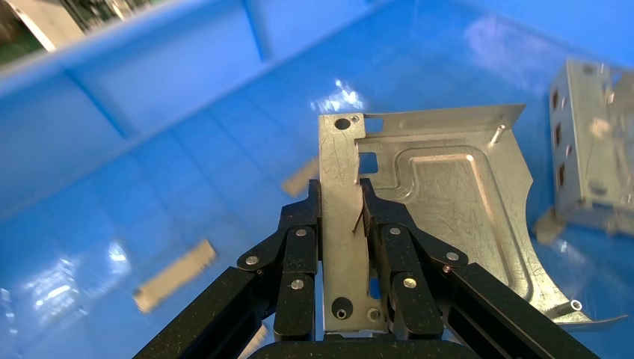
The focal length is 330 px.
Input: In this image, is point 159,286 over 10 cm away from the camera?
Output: yep
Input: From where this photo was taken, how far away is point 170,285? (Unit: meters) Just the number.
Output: 0.267
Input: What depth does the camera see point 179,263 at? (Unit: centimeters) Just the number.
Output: 27.7
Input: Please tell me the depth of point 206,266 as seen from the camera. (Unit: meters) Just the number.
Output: 0.273
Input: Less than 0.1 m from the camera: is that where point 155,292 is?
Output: nope
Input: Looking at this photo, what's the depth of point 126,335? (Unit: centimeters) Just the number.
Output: 24.7
